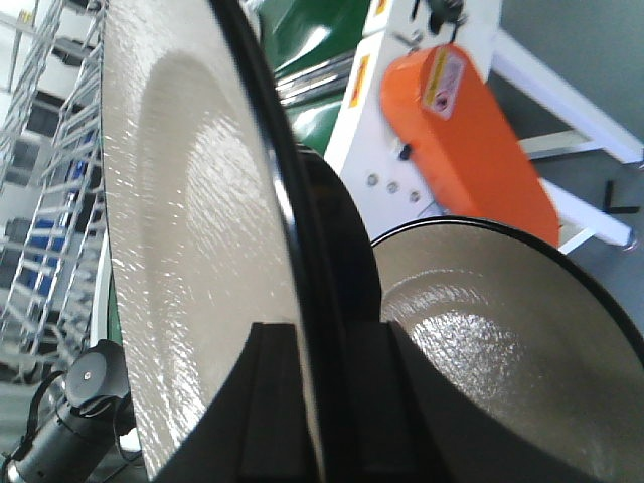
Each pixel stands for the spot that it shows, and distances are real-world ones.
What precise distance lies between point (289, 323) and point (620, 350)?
0.189 metres

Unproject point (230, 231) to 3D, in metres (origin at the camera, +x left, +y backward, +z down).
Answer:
(0.035, -0.189, 0.003)

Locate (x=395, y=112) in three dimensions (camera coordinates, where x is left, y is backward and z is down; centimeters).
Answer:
(-10.4, -70.2, -15.9)

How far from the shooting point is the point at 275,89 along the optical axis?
0.106 m

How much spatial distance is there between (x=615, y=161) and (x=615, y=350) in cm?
120.7

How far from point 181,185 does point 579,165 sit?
1.345 meters

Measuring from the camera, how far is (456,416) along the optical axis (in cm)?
7.7

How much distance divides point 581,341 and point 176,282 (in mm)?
201

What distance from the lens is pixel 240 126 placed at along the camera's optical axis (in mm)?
164

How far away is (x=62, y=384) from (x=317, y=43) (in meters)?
0.588

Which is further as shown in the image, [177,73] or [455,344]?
[455,344]

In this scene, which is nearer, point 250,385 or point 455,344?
point 250,385

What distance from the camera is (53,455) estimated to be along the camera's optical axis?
435 mm

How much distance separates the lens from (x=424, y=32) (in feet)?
2.447

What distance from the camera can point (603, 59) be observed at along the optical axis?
131.4 cm

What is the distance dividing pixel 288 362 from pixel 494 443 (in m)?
0.039

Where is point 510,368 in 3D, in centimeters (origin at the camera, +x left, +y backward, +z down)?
(-9.9, -26.3, 7.5)

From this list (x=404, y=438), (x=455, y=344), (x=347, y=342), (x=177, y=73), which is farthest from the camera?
(x=455, y=344)

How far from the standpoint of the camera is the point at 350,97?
2.424 ft

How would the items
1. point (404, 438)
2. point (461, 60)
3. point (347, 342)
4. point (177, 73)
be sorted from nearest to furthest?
point (404, 438) → point (347, 342) → point (177, 73) → point (461, 60)

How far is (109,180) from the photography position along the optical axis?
0.773 feet

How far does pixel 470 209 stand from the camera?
0.706 metres

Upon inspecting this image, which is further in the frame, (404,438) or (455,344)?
(455,344)
